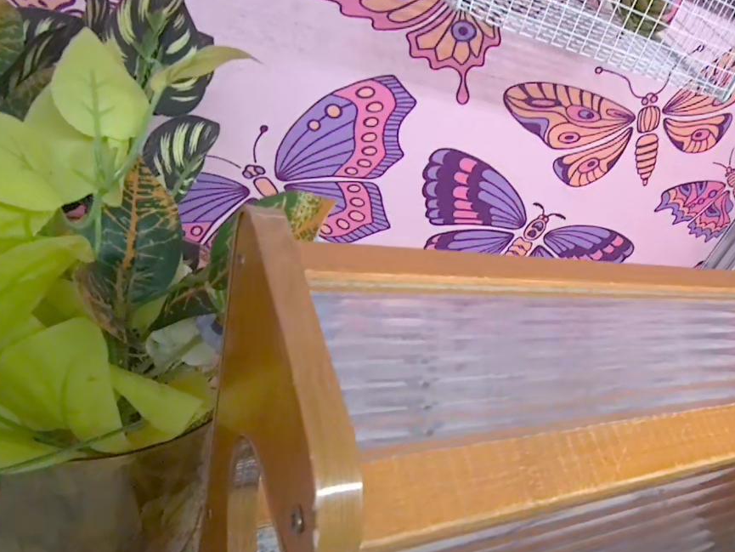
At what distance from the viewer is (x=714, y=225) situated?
0.79 m

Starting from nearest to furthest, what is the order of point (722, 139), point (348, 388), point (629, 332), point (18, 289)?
point (348, 388), point (629, 332), point (18, 289), point (722, 139)

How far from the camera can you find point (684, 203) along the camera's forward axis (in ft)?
2.48

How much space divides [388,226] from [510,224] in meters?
0.16

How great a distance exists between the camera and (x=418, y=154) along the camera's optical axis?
0.63 m

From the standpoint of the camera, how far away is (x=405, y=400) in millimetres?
156

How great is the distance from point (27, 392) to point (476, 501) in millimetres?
205

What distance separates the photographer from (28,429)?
279 mm

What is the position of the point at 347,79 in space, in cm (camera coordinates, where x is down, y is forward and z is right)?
(-16.4, 57.1, -1.0)

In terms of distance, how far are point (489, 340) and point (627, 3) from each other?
1.539 feet

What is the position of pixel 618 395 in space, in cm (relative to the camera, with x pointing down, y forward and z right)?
(3.7, 17.7, 8.4)

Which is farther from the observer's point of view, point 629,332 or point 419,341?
point 629,332

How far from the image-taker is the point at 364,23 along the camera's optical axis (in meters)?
0.55

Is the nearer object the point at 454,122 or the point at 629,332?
the point at 629,332

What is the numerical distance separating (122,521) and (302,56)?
0.37 metres

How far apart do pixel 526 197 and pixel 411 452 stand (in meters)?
0.60

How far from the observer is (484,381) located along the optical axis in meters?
0.17

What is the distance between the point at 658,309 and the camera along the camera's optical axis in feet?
0.73

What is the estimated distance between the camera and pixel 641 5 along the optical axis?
509 mm

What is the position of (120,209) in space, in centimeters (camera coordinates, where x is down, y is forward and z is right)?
(-2.6, 32.0, -11.1)

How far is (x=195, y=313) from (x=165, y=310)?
0.03 m

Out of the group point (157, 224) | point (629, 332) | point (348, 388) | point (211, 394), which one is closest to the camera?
point (348, 388)
